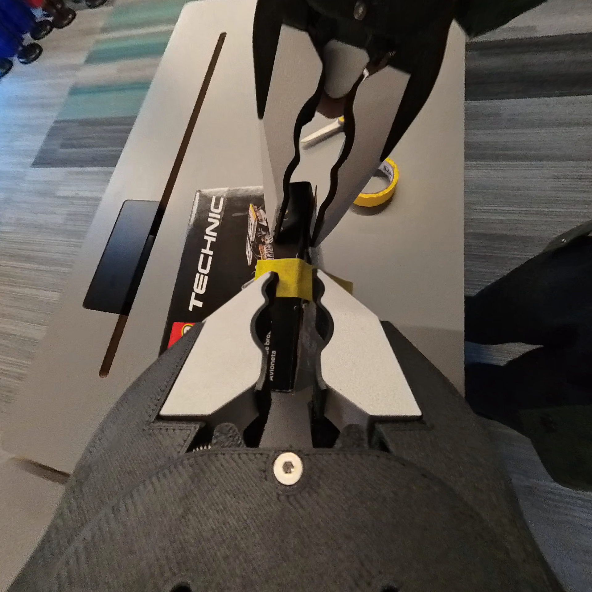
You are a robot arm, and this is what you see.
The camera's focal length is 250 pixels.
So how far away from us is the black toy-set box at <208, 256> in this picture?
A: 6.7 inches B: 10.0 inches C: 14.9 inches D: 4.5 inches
A

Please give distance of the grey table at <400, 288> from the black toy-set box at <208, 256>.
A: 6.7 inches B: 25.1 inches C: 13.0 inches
C

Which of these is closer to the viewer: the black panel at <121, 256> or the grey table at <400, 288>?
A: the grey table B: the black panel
A

